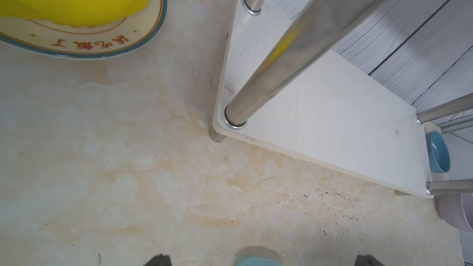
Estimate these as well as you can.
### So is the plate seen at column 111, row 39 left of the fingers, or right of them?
left

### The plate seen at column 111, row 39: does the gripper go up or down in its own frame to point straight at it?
up

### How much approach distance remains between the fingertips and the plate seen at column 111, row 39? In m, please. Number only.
0.184

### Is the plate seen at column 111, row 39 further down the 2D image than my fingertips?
no

